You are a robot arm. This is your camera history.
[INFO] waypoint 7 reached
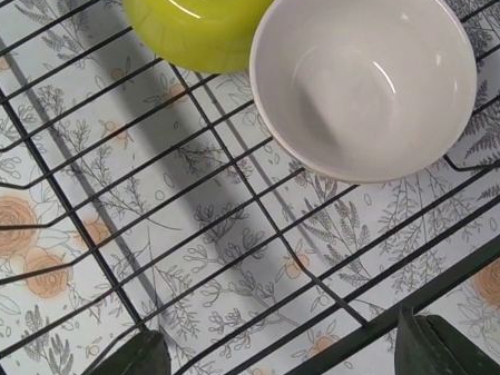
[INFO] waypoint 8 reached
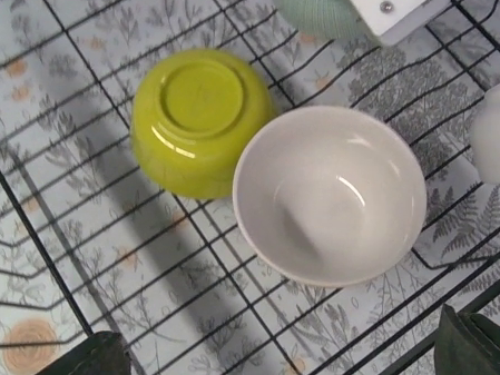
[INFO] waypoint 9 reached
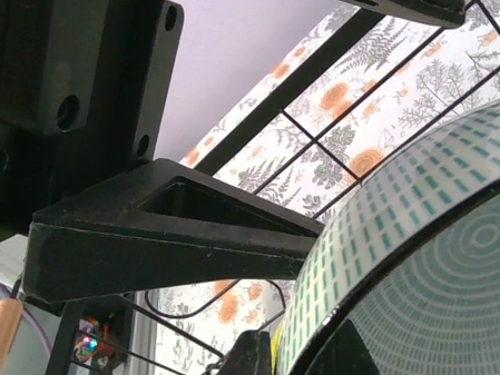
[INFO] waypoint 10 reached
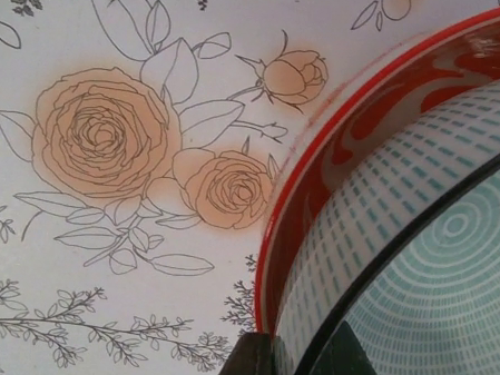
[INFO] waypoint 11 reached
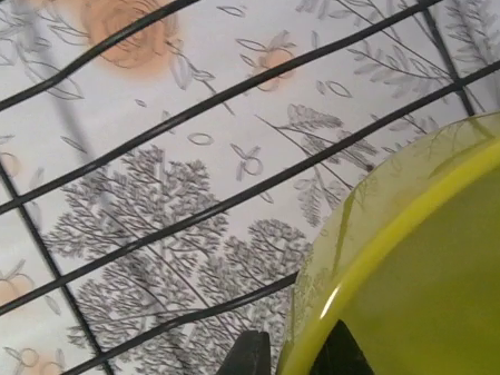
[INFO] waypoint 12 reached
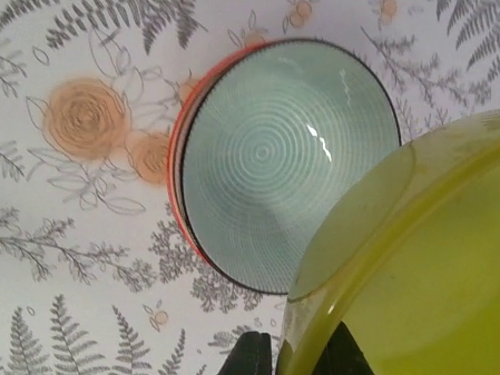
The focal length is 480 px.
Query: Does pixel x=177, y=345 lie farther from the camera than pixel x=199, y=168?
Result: Yes.
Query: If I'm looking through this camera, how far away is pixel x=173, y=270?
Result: 27.2 cm.
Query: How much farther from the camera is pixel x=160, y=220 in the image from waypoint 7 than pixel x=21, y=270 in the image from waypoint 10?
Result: 16.5 cm.
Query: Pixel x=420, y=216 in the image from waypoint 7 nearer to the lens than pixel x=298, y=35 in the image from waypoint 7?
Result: No.
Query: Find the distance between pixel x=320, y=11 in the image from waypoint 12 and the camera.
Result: 27.9 cm.
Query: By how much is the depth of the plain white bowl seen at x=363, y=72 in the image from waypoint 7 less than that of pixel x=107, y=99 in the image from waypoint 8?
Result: 11.5 cm.
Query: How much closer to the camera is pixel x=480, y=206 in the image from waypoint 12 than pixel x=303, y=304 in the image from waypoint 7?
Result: 18.5 cm.
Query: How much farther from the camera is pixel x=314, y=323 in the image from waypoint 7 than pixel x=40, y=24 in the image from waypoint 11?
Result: 15.2 cm.
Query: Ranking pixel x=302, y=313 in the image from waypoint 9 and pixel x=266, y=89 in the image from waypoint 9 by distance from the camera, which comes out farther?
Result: Pixel x=266, y=89 in the image from waypoint 9.
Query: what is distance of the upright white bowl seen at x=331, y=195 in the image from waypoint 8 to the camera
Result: 33.8 cm.
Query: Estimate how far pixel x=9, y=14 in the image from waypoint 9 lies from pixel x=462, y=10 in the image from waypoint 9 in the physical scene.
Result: 9.3 cm.
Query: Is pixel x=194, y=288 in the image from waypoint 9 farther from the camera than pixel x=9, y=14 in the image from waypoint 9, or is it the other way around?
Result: Pixel x=194, y=288 in the image from waypoint 9.
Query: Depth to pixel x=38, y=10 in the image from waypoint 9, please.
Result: 9.2 cm.
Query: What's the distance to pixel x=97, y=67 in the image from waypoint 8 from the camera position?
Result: 41.4 cm.
